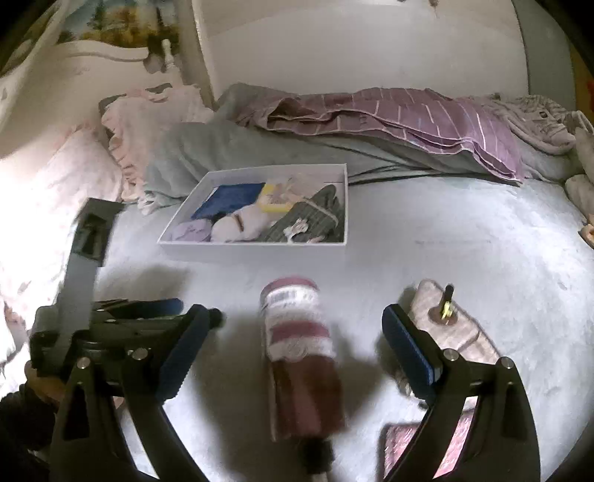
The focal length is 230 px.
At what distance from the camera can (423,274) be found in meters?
0.223

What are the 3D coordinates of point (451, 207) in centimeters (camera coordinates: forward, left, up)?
(30.5, -25.5, 6.1)

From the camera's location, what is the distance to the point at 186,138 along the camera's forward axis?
42.8cm

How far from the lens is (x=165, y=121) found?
756 mm

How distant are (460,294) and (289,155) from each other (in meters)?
0.340

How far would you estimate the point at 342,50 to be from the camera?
0.792m

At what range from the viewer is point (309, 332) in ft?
0.501

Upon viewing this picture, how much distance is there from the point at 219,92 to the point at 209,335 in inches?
52.04

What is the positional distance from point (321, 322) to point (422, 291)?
0.092m

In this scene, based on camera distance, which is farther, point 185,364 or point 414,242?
point 414,242

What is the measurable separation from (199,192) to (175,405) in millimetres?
349

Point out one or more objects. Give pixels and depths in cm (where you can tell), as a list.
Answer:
- pink ruffled pillow (145, 122): 64.7 cm
- rolled pink-and-white striped towel (297, 334): 15.1 cm
- purple striped cover (427, 115): 34.1 cm
- pink patterned cloth (405, 445)
- blue folded cloth (230, 200): 37.7 cm

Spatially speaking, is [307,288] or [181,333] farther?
[307,288]

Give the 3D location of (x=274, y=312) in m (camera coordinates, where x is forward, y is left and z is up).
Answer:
(0.170, 0.015, -0.052)

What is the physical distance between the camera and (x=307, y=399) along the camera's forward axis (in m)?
0.116

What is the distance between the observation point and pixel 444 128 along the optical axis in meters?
0.324

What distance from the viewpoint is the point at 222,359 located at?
0.623 feet

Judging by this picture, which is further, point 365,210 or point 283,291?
point 365,210
